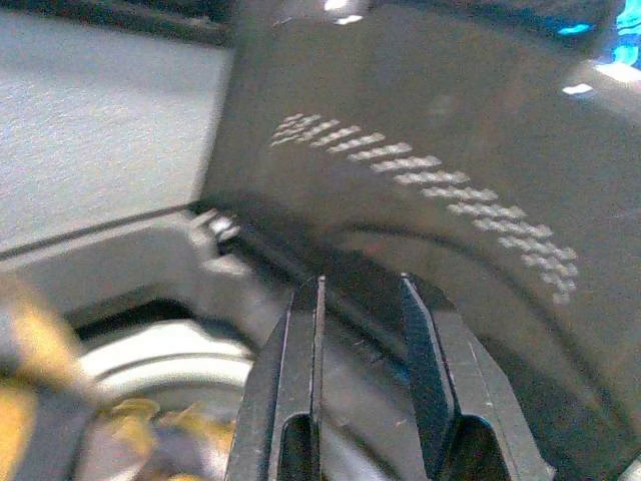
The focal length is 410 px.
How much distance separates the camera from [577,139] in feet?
0.714

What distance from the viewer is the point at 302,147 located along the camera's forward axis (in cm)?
33.7

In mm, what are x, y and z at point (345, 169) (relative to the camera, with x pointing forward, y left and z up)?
(315, -18, 51)

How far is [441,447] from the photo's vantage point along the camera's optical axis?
2.93 inches

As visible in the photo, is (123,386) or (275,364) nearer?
(275,364)

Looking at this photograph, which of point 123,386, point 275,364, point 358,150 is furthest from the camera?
point 123,386

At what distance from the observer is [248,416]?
0.229 ft

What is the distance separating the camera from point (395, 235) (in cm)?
29.9

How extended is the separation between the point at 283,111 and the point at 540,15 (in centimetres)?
19.6

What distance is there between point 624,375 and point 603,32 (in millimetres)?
182

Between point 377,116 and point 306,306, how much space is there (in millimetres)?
224

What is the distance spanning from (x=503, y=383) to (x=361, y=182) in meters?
0.245

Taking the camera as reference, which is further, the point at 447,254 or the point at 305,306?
the point at 447,254

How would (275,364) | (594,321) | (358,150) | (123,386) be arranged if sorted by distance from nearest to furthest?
(275,364) → (594,321) → (358,150) → (123,386)

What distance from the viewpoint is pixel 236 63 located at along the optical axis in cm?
36.6

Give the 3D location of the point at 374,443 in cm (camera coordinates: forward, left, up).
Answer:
(30.9, -4.0, -16.0)

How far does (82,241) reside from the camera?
0.358 m

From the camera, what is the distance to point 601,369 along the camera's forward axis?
0.751 feet

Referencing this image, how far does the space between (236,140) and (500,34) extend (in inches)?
9.47

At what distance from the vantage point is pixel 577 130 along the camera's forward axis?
21.7 cm

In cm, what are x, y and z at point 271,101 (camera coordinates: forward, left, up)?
(34.9, 4.3, 11.5)

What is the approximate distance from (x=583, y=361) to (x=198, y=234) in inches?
13.39
